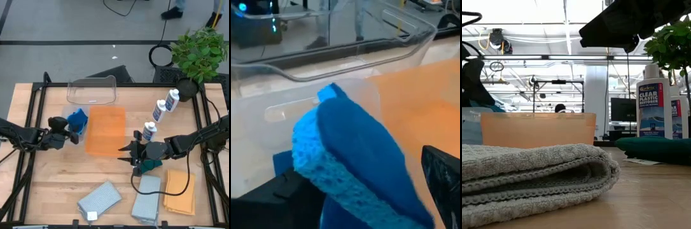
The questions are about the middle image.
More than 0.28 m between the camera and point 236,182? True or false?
False
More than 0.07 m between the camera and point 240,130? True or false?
True
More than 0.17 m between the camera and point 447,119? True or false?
True
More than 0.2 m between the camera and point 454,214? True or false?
False
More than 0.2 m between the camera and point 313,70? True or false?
True
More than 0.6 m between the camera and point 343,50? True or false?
False
